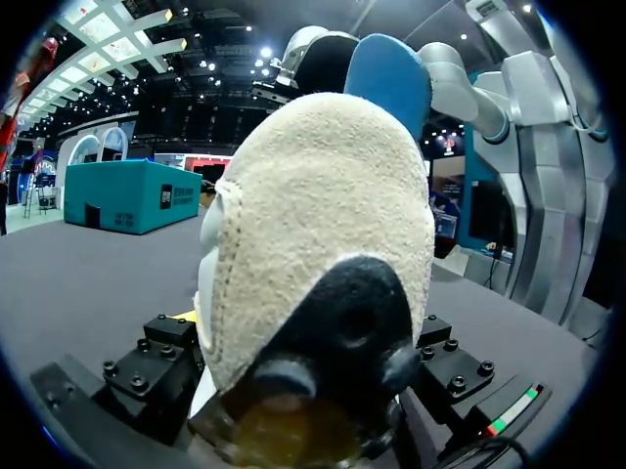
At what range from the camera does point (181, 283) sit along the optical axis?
176mm

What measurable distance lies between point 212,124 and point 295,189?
577.0cm

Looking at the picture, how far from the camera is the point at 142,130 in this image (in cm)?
393.9

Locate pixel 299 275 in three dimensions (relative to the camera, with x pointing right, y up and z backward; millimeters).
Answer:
(-2, -9, -46)

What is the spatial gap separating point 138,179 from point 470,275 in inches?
53.11

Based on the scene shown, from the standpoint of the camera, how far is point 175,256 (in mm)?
244

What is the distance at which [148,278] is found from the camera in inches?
6.45

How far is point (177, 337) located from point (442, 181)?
210.56 inches

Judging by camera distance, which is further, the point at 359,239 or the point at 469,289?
the point at 469,289

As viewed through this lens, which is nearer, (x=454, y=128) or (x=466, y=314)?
(x=466, y=314)

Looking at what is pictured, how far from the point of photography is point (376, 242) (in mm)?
49

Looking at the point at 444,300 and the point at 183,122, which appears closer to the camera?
the point at 444,300

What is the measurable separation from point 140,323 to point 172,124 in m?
6.17

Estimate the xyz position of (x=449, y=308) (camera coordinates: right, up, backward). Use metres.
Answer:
(0.166, -0.086, -0.187)

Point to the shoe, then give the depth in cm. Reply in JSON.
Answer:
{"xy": [323, 225], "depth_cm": 4.8}

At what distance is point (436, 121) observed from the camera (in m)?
4.08

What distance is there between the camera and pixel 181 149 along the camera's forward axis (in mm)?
4392

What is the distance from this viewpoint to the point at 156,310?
122 mm
